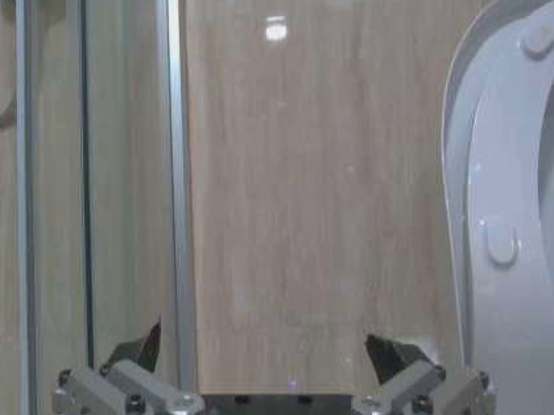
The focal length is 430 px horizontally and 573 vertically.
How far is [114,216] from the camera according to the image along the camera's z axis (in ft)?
1.732

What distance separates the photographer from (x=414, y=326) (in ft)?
2.706

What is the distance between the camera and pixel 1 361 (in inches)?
31.57

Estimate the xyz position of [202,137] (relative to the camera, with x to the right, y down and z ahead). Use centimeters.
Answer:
(-15.2, -10.5, 85.6)

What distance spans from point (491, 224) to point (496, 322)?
8.0 cm

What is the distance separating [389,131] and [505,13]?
0.858 feet

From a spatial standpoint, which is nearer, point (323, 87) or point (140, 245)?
point (140, 245)

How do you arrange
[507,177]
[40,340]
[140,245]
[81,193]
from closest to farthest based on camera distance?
[40,340] < [81,193] < [507,177] < [140,245]

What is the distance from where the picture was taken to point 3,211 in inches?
32.59

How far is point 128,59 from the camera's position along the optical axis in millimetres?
630

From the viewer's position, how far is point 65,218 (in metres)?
0.408

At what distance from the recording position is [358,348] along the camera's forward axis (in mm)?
814

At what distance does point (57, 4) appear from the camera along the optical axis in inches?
17.46

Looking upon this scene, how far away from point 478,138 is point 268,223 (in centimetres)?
41.7

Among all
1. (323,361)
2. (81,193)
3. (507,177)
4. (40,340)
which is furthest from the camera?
(323,361)

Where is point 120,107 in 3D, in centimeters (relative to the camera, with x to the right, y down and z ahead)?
(-22.0, -10.5, 58.6)

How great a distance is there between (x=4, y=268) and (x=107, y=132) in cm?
47.5

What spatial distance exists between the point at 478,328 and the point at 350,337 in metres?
0.364

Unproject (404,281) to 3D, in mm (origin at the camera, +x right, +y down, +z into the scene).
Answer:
(238, 105, 830)

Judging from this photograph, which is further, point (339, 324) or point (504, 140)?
point (339, 324)

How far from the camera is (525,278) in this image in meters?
0.479

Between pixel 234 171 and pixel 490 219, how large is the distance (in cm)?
48.5
